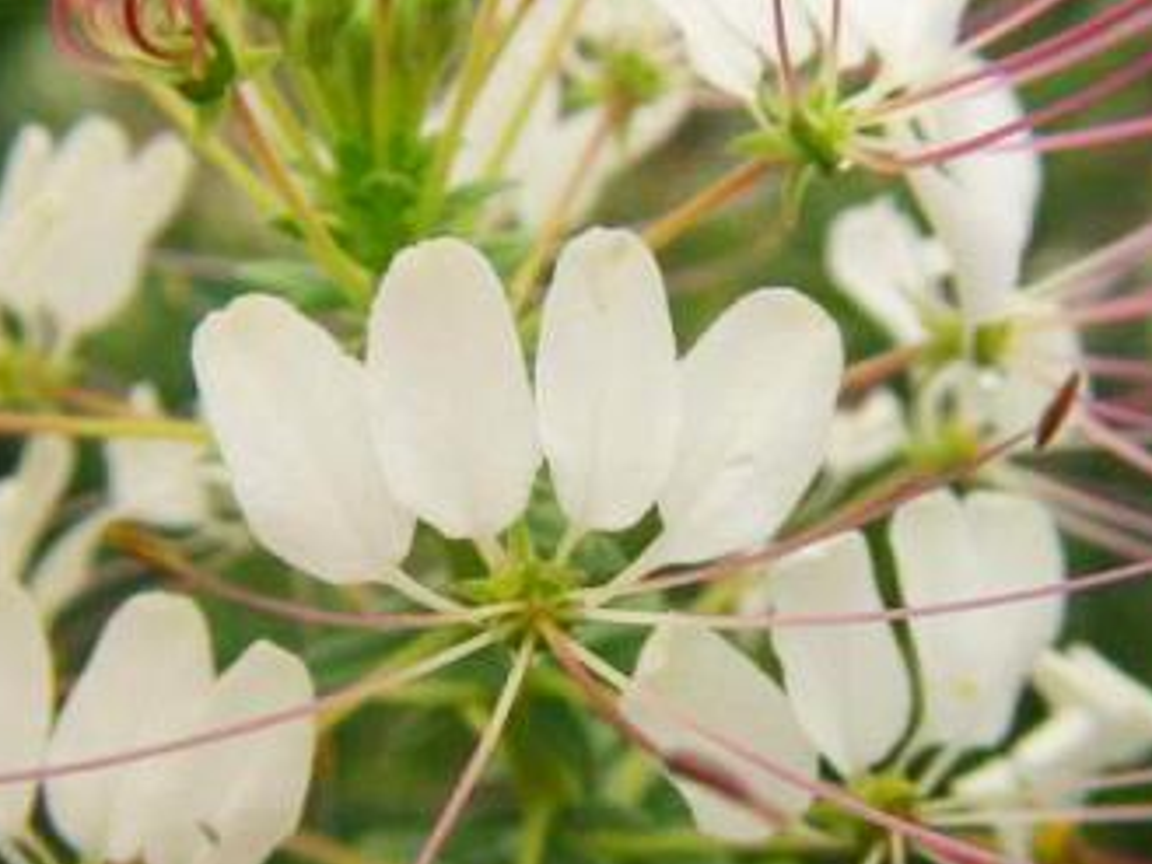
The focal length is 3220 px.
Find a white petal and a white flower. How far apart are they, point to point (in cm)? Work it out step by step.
White petal: at (449, 390), depth ≈ 19.1 cm
White flower: at (502, 425), depth ≈ 19.2 cm
Gap across the image ≈ 0.4 cm
Depth gap = 19.2 − 19.1 = 0.1 cm
Total distance = √(gap across the image² + depth gap²) = √(0.4² + 0.1²) = 0.4 cm
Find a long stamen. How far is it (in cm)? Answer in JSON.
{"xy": [961, 844], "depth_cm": 20.0}
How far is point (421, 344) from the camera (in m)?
0.190
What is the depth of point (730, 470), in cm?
19.5
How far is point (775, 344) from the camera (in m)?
0.194
